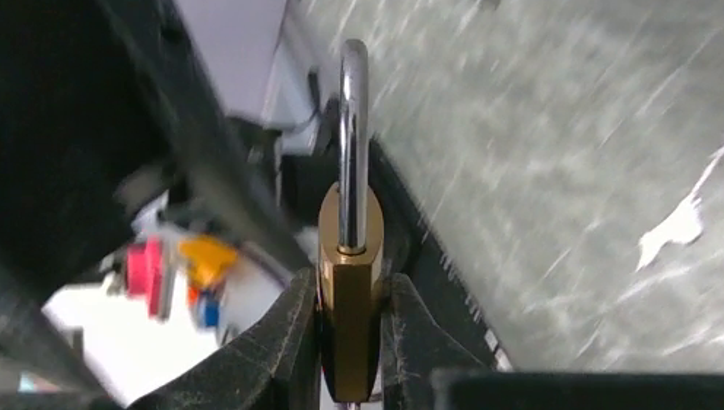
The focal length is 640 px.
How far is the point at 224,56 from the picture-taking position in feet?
2.391

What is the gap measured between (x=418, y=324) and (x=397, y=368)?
19mm

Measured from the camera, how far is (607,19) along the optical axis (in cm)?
28.6

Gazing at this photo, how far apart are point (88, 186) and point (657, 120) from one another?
220 millimetres

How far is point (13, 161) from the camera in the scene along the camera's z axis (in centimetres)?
18.5

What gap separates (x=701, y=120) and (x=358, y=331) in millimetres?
192

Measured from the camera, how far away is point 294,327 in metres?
0.105

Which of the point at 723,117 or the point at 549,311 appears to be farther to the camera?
the point at 549,311

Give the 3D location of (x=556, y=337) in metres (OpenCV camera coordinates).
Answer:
(0.098, 0.067, 0.314)

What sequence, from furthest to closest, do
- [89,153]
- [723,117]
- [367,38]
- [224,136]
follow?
[367,38], [723,117], [89,153], [224,136]

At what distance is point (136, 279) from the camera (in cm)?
145.2

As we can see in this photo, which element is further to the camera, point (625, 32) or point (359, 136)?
point (625, 32)

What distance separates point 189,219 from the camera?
0.451 meters

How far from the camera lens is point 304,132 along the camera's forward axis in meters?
0.631

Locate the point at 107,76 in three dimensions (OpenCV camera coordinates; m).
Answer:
(-0.076, -0.038, 0.190)

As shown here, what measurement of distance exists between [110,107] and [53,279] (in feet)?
0.189

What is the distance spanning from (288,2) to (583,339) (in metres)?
0.533

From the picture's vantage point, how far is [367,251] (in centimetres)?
11.2

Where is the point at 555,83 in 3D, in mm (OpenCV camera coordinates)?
(98, -61, 318)

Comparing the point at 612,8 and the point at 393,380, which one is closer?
the point at 393,380

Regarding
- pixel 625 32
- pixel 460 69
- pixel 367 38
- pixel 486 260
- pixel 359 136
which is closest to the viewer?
pixel 359 136

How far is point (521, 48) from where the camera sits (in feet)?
1.127

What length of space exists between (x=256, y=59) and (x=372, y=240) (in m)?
0.667
